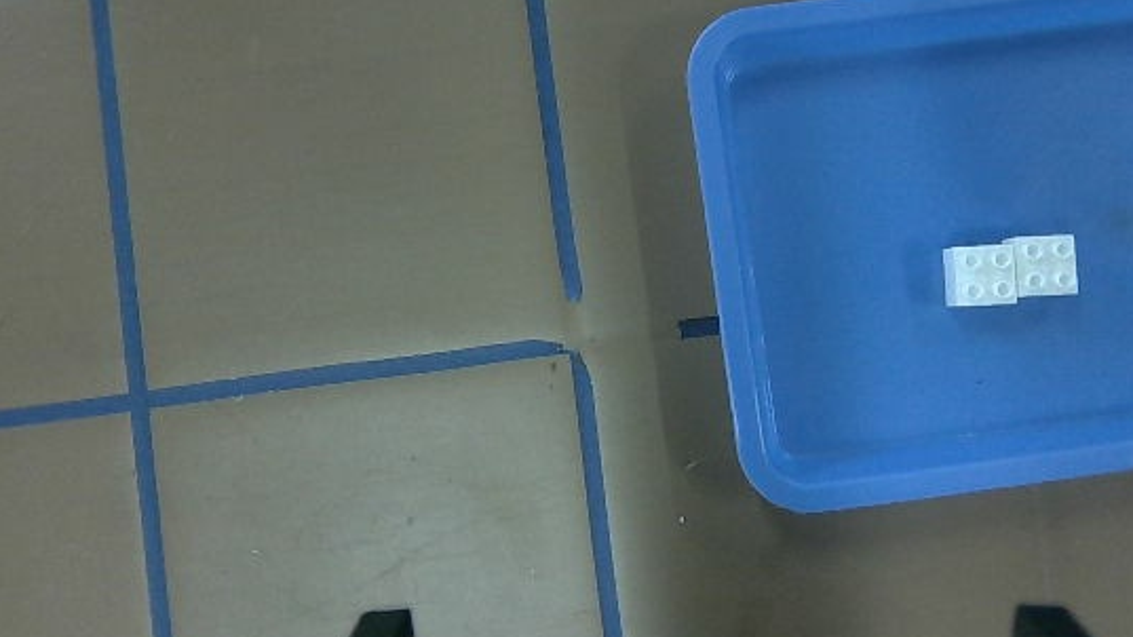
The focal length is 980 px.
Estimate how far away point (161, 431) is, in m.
0.528
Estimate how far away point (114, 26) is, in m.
0.539
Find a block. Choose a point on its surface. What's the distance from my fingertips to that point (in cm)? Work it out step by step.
Where the fingertips would meet: at (718, 617), depth ≈ 16.0 cm
Block: at (982, 275), depth ≈ 51.8 cm
Forward = object depth - fingertip depth = 51.8 - 16.0 = 35.8 cm
Right of the fingertips ≈ 16.6 cm
Down from the fingertips ≈ -5.1 cm
Distance = sqrt(forward^2 + right^2 + down^2) = sqrt(35.8^2 + 16.6^2 + (-5.1)^2) = 39.8 cm
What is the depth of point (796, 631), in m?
0.526
